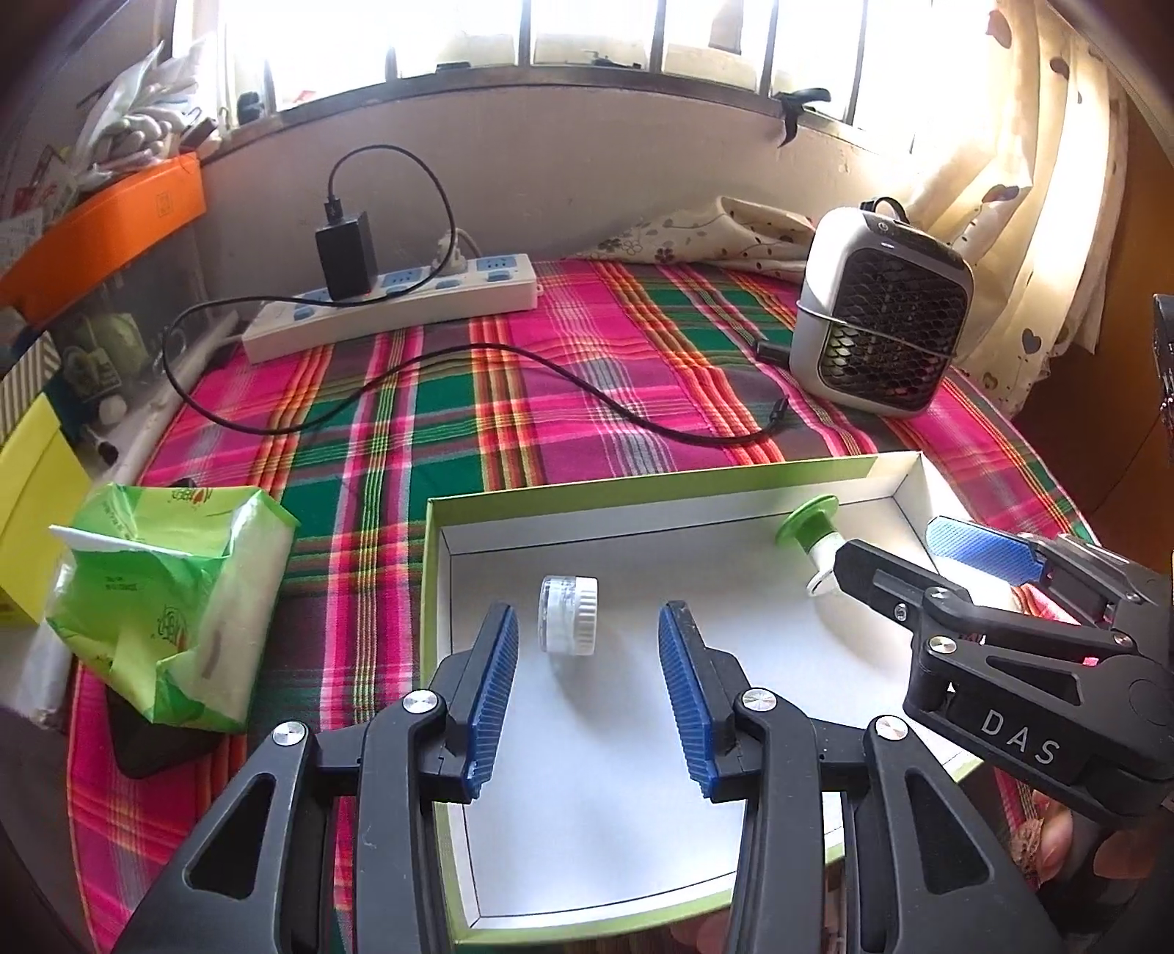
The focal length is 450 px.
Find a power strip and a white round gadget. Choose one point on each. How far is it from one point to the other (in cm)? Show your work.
Power strip: at (499, 282), depth ≈ 31.5 cm
White round gadget: at (569, 601), depth ≈ 14.3 cm
Gap in the image plane ≈ 20.8 cm
Depth gap = 31.5 - 14.3 = 17.2 cm
Straight-line distance = √(gap in the image plane² + depth gap²) = √(20.8² + 17.2²) = 27.0 cm
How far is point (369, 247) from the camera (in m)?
0.299
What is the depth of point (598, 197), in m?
0.413
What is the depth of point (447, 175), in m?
0.363
